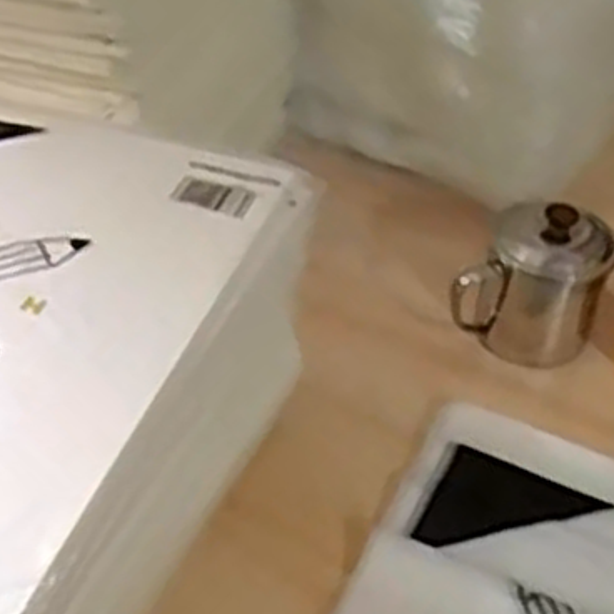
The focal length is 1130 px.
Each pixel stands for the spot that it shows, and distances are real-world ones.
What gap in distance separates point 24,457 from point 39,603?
0.071 metres

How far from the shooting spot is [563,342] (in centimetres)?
85.4

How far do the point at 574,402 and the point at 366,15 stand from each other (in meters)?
0.342

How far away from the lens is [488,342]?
856 millimetres

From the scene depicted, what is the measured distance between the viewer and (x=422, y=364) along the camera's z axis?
2.729ft

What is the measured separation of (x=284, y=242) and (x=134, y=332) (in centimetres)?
12.4

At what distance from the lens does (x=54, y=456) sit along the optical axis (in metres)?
0.480

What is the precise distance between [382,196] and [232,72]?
0.606 feet

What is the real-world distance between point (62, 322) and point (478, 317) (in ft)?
1.299

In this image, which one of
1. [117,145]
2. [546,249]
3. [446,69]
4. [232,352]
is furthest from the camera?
[446,69]

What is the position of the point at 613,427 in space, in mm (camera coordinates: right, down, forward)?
(212, 85, 813)

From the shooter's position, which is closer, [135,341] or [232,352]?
[135,341]

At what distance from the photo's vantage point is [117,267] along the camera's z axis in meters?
0.579

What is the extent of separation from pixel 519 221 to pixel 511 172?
11.7cm

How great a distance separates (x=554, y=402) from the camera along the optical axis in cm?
83.1

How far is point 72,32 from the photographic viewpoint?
761 mm

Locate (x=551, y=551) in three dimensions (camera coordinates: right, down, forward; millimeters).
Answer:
(150, 152, 714)

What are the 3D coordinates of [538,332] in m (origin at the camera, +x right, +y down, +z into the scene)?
(0.167, 0.019, 0.845)

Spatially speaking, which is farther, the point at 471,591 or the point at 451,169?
the point at 451,169

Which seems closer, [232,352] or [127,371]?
[127,371]

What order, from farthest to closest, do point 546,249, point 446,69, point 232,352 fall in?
point 446,69, point 546,249, point 232,352

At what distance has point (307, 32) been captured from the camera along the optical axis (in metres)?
0.951

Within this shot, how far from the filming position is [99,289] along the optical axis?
56.3cm
